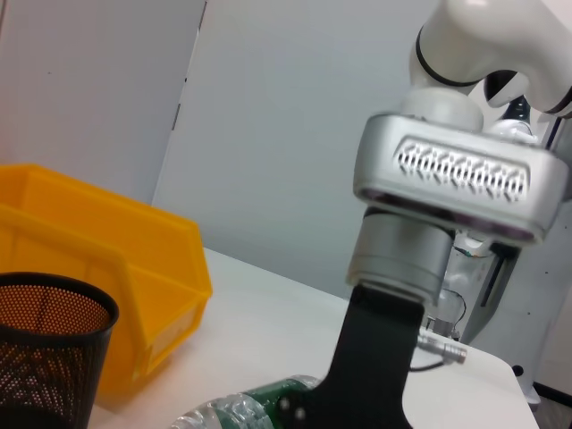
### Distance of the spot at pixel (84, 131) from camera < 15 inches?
nope

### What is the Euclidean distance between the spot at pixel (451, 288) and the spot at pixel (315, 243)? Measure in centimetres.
113.1

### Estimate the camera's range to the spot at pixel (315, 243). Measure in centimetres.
91.1

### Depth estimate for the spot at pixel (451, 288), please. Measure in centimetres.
188.7

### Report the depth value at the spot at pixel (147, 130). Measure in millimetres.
804

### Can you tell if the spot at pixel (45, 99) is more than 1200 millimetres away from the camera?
nope

